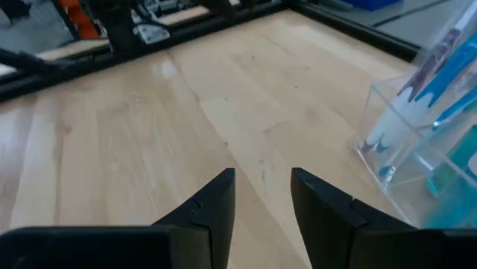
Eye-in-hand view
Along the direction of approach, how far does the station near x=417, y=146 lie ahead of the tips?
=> 3.0 in
